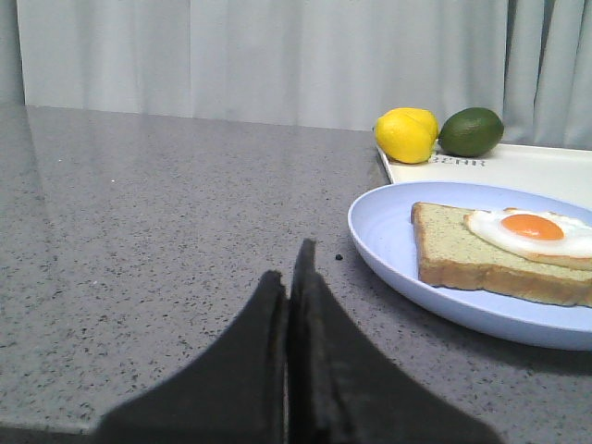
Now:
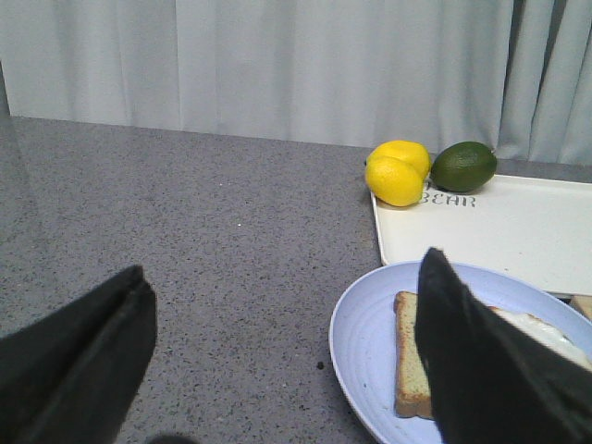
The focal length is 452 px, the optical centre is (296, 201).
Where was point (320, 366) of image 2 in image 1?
[338, 258]
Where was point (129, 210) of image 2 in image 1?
[141, 163]
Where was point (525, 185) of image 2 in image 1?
[533, 154]
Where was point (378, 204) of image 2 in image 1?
[389, 160]
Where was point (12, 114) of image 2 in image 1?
[27, 103]
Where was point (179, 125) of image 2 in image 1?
[190, 113]
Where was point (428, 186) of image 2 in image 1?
[437, 153]
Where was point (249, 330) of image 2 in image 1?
[264, 234]
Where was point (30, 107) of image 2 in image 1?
[45, 99]
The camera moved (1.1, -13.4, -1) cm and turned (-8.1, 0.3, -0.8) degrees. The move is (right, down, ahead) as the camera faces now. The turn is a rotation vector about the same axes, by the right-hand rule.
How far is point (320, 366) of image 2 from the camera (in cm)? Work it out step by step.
Same point in image 1: (338, 258)
Lens distortion: small
Without the rotation = (338, 258) rotated by (8.1, -0.3, 0.8) degrees = (335, 194)
Parallax in y = 194 - 366 = -172 px
Pixels from centre = 194 - 201 = -7 px
Depth = (focal length * move down - pixels from centre * move ahead) / parallax = (452 * (-13.4) - (-7) * (-1)) / (-172) = (-6056.8 - 7) / (-172) = -6063.8 / (-172) = 35.3 cm
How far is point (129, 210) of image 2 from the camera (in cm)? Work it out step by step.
Same point in image 1: (141, 163)
Lens distortion: small
Without the rotation = (141, 163) rotated by (8.1, -0.3, 0.8) degrees = (136, 95)
Parallax in y = 95 - 210 = -115 px
Pixels from centre = 95 - 201 = -106 px
Depth = (focal length * move down - pixels from centre * move ahead) / parallax = (452 * (-13.4) - (-106) * (-1)) / (-115) = (-6056.8 - 106) / (-115) = -6162.8 / (-115) = 53.6 cm
